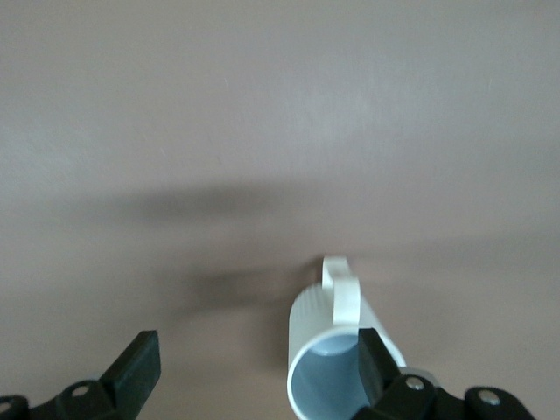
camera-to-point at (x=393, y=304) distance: 0.310 m
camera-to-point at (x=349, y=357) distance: 0.304 m
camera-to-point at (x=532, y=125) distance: 0.280 m
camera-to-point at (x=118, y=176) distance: 0.292 m
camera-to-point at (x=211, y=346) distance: 0.320 m
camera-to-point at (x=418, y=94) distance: 0.277 m
